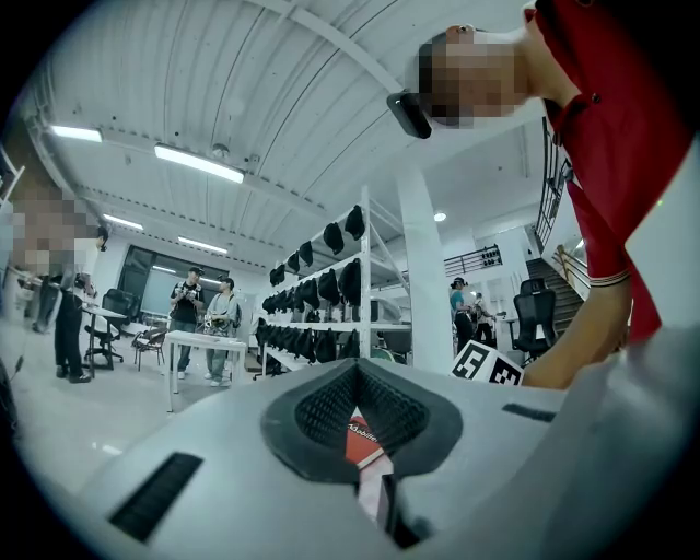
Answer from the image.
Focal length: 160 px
<question>what is distance of the spot at pixel (318,216) to the camera
(Unit: metres) A rough figure will do. Use a full sentence.</question>
<answer>The camera sees the spot at pixel (318,216) at a depth of 2.6 m.</answer>
<question>Of the spot at pixel (312,148) and the spot at pixel (247,363), is the latter farther from the camera? (yes/no)</question>
<answer>Yes.</answer>
<question>Which one is less deep in the scene, the spot at pixel (423,148) or the spot at pixel (216,202)? Use a full sentence.</question>
<answer>Weighing the spot at pixel (423,148) against the spot at pixel (216,202) for camera distance, the nearer is the spot at pixel (423,148).</answer>
